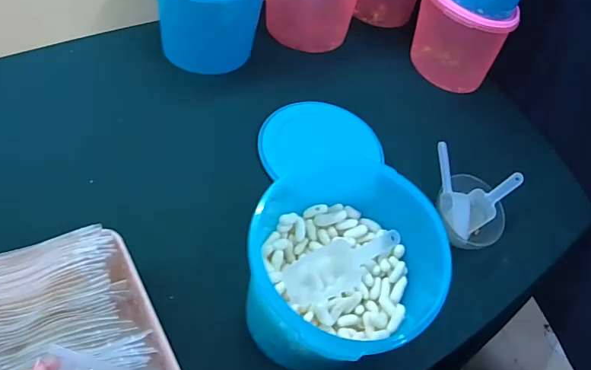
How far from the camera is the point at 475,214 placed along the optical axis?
2.370 ft

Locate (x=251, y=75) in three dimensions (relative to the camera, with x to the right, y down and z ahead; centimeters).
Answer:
(-7.8, -19.8, 83.5)

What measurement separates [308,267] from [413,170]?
327mm

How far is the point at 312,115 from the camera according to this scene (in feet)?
2.514

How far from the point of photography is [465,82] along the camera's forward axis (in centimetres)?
89.7

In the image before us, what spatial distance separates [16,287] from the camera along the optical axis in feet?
1.356

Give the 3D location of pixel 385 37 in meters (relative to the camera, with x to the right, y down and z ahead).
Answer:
(0.210, -0.309, 0.975)

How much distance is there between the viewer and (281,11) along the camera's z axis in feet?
2.865

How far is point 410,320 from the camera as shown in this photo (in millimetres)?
478

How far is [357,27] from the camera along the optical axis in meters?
0.973

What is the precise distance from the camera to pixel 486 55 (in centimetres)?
90.9

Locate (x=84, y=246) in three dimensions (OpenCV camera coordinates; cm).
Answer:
(-22.5, 7.0, 46.9)

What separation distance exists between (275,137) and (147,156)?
202 millimetres

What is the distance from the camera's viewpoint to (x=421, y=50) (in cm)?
94.2
